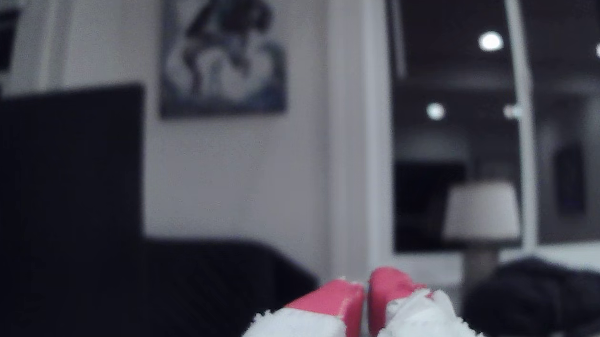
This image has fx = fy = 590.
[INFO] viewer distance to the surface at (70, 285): 0.56m
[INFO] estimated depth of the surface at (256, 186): 1.38m
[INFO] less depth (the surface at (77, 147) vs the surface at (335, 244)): the surface at (77, 147)
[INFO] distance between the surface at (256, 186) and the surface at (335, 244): 0.23m
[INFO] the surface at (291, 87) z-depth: 1.39m
